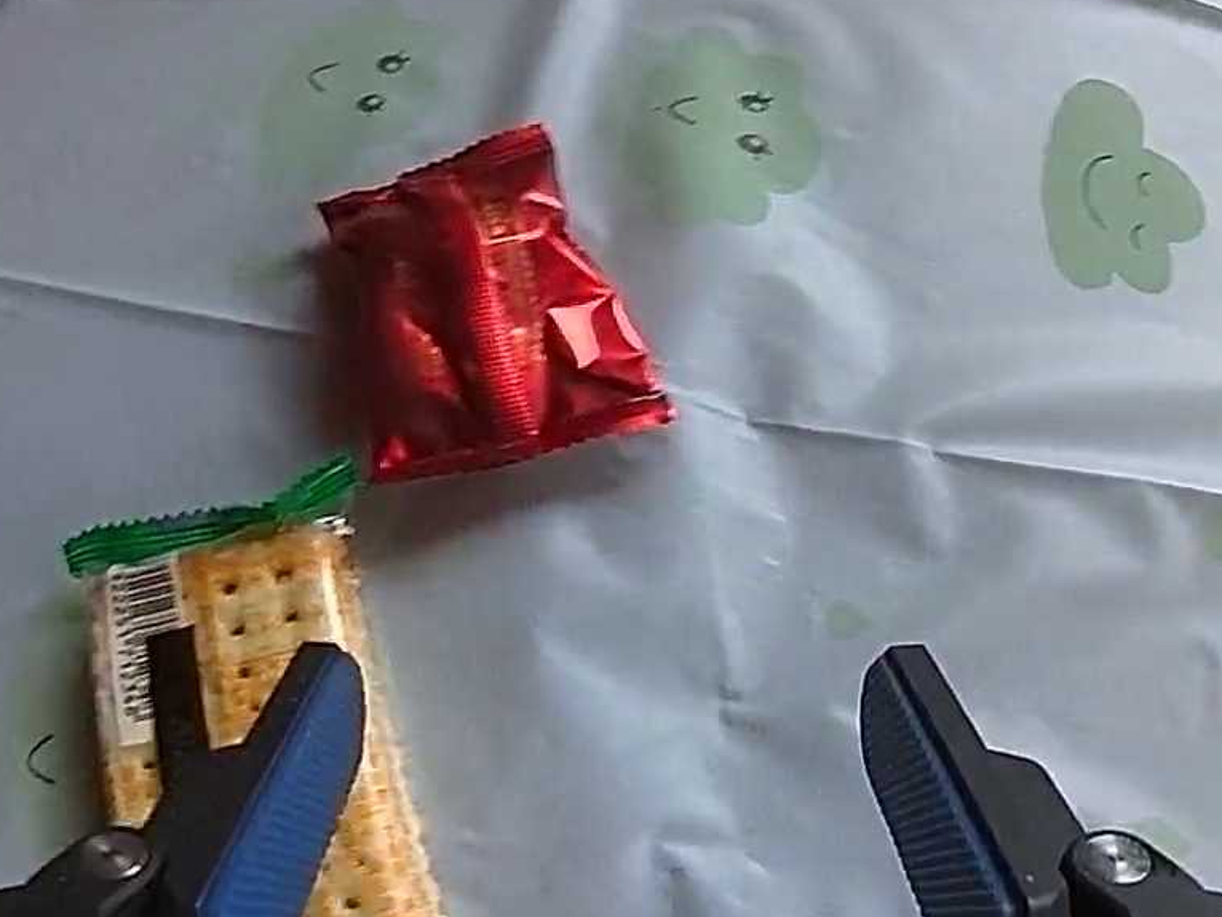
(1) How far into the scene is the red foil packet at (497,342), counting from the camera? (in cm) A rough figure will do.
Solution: It's about 17 cm away.
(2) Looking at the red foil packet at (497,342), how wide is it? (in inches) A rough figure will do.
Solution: Close to 2 in.
